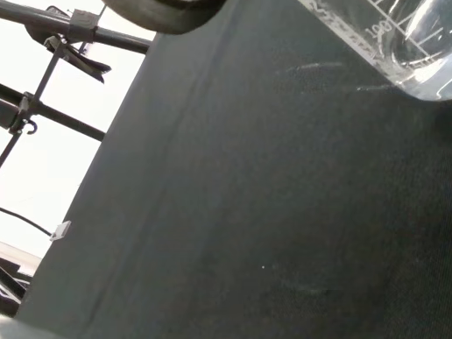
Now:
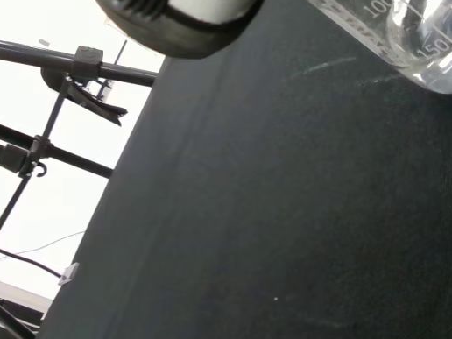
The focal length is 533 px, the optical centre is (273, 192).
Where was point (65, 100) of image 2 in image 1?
[59, 60]
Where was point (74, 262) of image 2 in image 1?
[66, 220]
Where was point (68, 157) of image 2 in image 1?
[56, 115]
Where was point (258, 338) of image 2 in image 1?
[247, 298]
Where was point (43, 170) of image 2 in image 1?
[33, 128]
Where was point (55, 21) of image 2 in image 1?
out of view
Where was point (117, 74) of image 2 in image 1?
[112, 40]
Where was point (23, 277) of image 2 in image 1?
[2, 229]
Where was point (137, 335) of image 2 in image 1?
[134, 291]
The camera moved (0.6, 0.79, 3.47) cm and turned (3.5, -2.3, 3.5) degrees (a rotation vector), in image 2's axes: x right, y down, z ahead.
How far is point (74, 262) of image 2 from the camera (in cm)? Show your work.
Same point in image 1: (66, 220)
Lens distortion: small
Without the rotation = (66, 220) rotated by (-3.5, 2.3, -3.5) degrees = (92, 264)
Disparity in x = 92 - 74 = 18 px
Pixels from centre = 92 - 273 = -181 px
Depth = (focal length · move right - pixels from centre · move ahead) / disparity = (533 · 0.6 - (-181) · 3.47) / 18 = (319.8 - (-628.07)) / 18 = 947.87 / 18 = 52.7 cm
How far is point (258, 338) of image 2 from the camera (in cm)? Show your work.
Same point in image 1: (247, 298)
Lens distortion: small
Without the rotation = (247, 298) rotated by (-3.5, 2.3, -3.5) degrees = (276, 333)
Disparity in x = 276 - 258 = 18 px
Pixels from centre = 276 - 273 = 3 px
Depth = (focal length · move right - pixels from centre · move ahead) / disparity = (533 · 0.6 - 3 · 3.47) / 18 = (319.8 - 10.41) / 18 = 309.39 / 18 = 17.2 cm
